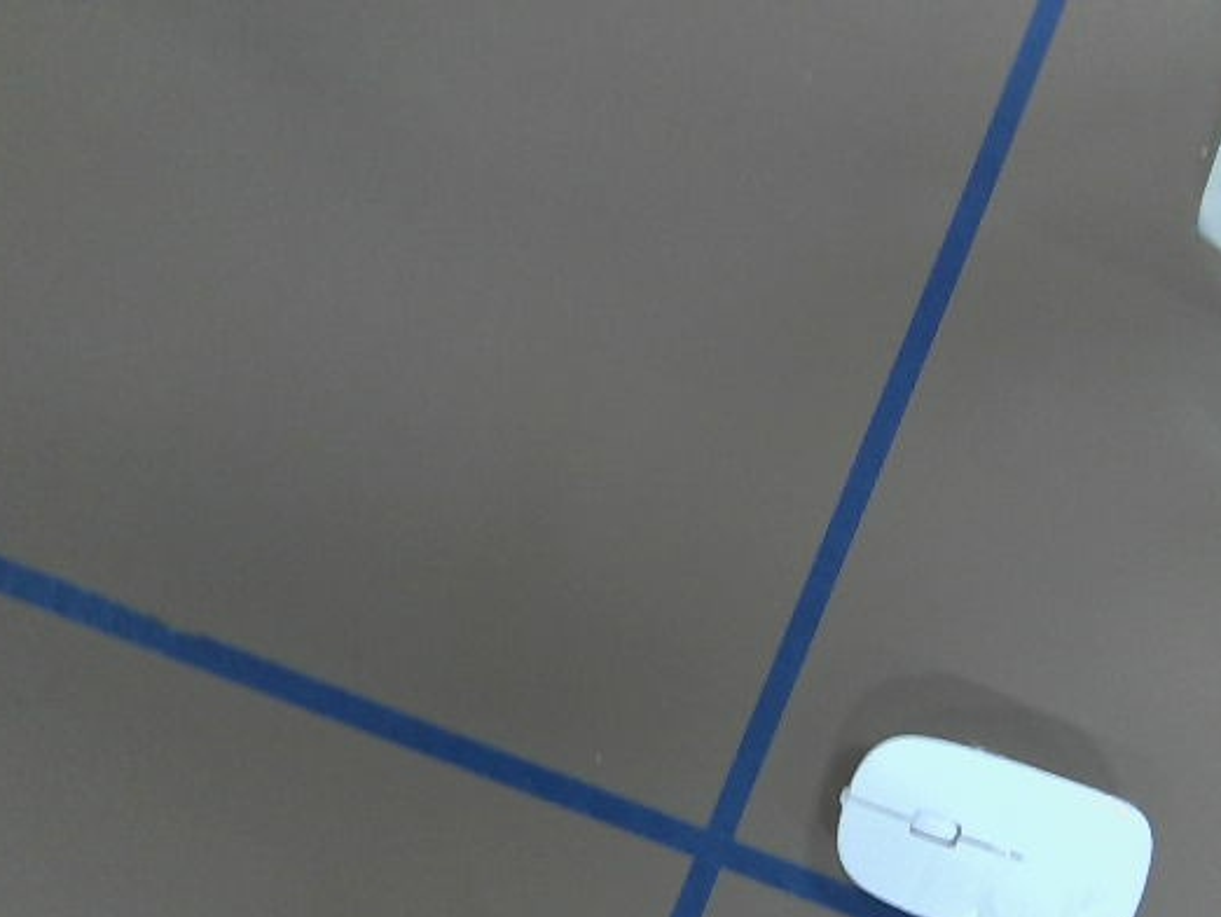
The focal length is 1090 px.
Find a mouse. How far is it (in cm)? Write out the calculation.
Location: (974, 840)
Edges: (842, 795), (1140, 899)
Size in pixels = sqrt((1140 - 842)^2 + (899 - 795)^2) = 316 px
Physical size: about 11.1 cm
Distance from the camera = focal length * physical size / size in pixels = 1090 * 11.1 / 316 = 38.3 cm
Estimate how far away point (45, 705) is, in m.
0.314
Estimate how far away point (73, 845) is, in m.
0.316
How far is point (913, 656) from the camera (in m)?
0.372
